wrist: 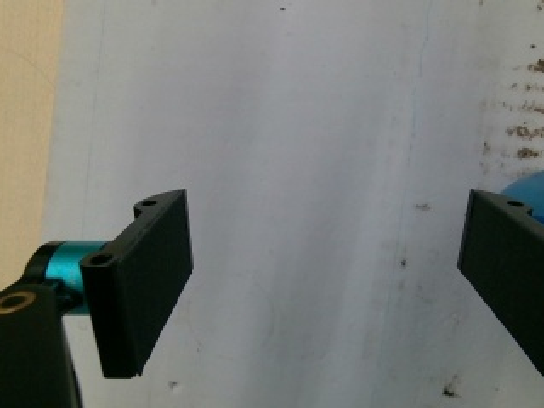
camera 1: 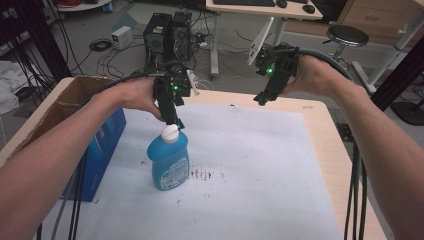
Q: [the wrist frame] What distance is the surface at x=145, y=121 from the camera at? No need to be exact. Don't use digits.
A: twenty-one centimetres
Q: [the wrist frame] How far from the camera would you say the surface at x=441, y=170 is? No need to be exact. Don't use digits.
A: nineteen centimetres
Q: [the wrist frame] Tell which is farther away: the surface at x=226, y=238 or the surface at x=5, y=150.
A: the surface at x=5, y=150
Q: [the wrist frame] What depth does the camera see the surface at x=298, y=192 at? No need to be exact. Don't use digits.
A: twenty centimetres
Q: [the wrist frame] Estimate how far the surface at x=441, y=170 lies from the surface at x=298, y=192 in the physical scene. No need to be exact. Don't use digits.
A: eight centimetres
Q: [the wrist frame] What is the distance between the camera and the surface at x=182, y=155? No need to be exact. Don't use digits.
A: twenty-one centimetres
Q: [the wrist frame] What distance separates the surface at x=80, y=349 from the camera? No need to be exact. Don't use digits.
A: twenty-three centimetres
